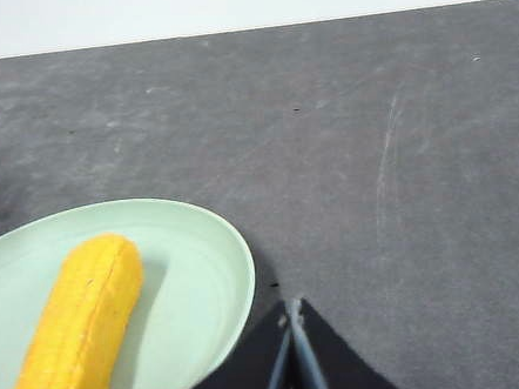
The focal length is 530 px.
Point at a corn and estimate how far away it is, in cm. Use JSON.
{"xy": [73, 353], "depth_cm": 23.8}
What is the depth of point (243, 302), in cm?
27.1
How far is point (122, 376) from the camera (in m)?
0.269
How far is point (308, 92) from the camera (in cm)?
54.6
